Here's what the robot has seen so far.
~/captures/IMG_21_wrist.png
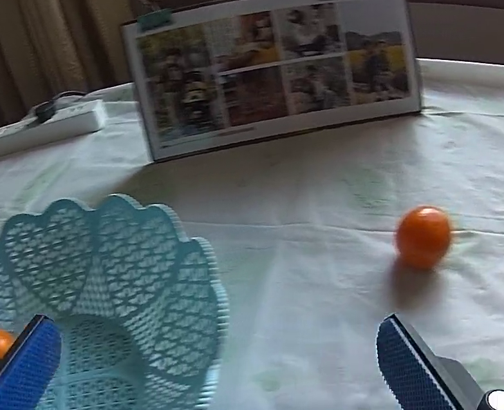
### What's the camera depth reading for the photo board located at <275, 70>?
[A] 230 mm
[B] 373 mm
[B] 373 mm

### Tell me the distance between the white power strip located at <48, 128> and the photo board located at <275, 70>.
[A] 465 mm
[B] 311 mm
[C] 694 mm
[B] 311 mm

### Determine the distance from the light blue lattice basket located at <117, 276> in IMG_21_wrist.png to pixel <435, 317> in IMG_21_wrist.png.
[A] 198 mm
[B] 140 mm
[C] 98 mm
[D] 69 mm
[A] 198 mm

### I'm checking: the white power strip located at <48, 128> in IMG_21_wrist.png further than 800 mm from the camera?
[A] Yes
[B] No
[B] No

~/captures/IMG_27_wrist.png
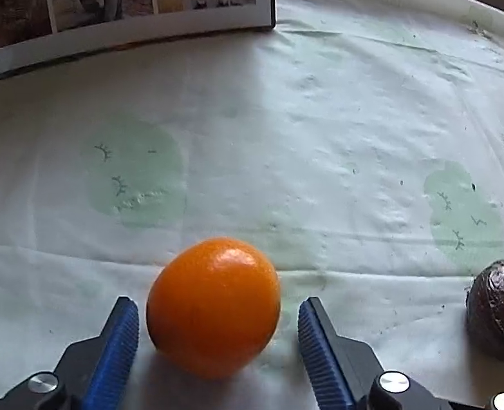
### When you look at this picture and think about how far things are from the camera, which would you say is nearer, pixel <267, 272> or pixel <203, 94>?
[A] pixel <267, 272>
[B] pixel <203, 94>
[A] pixel <267, 272>

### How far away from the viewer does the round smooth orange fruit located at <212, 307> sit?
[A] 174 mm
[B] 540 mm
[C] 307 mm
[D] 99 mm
[D] 99 mm

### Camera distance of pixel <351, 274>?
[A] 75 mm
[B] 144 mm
[B] 144 mm

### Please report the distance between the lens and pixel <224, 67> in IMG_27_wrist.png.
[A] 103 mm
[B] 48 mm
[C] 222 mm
[C] 222 mm

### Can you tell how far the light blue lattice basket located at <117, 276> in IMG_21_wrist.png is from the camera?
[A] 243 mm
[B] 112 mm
[A] 243 mm

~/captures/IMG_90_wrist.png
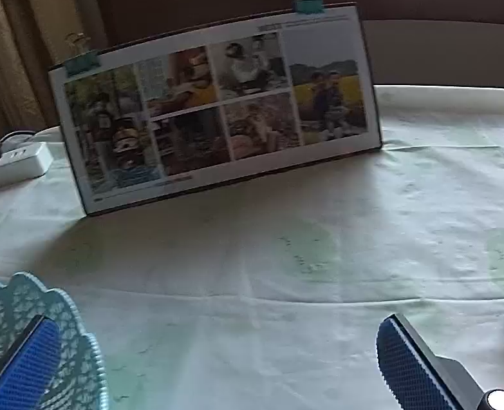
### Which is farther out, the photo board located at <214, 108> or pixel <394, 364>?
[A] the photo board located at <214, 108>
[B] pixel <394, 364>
[A] the photo board located at <214, 108>

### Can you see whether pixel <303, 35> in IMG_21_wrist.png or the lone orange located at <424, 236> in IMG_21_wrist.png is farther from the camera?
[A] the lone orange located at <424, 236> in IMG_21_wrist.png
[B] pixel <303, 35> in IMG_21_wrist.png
[B] pixel <303, 35> in IMG_21_wrist.png

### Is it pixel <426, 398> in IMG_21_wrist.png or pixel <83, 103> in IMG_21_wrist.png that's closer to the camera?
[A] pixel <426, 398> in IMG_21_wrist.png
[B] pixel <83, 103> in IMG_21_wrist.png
[A] pixel <426, 398> in IMG_21_wrist.png

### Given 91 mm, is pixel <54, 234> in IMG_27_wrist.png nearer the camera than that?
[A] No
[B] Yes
[A] No

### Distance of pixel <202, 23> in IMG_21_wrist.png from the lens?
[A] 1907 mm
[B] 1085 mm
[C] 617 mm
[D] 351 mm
[D] 351 mm

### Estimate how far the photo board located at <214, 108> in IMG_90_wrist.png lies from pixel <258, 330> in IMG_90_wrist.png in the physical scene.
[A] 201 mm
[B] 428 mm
[A] 201 mm

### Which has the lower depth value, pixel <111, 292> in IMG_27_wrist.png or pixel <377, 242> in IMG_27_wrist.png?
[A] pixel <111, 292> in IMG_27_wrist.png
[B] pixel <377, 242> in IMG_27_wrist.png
[A] pixel <111, 292> in IMG_27_wrist.png

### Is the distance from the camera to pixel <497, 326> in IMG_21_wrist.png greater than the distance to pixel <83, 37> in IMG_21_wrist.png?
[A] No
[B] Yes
[A] No

